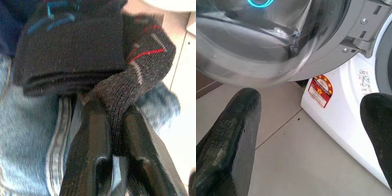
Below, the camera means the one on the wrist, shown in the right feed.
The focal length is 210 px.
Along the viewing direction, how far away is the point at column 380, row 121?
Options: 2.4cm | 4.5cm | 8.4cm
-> 8.4cm
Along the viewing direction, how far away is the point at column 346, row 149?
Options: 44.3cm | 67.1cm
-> 67.1cm
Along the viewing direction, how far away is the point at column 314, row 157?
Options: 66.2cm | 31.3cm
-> 66.2cm
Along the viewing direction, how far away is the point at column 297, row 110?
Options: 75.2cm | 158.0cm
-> 75.2cm
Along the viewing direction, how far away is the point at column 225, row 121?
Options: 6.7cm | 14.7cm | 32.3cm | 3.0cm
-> 6.7cm
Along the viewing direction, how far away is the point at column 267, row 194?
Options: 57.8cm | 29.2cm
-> 57.8cm
